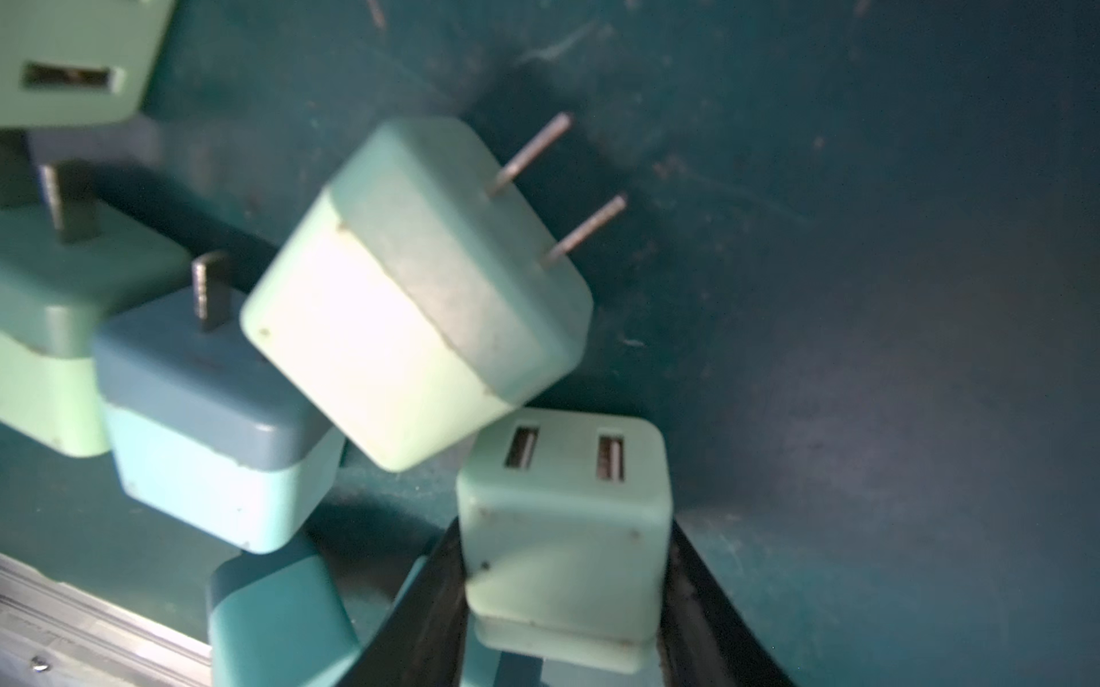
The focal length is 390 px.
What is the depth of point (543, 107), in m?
0.067
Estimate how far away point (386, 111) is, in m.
0.071
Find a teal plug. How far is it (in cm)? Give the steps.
Pixel: (563, 478)
Opposite edges: (460, 526), (667, 549)
Size in pixels = √((667 - 460)² + (549 - 526)²) = 208 px
True size ≈ 3.8 cm
Distance from the camera = focal length × true size / size in pixels = 390 × 3.8 / 208 = 7.1 cm
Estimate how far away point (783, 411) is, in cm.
8.2
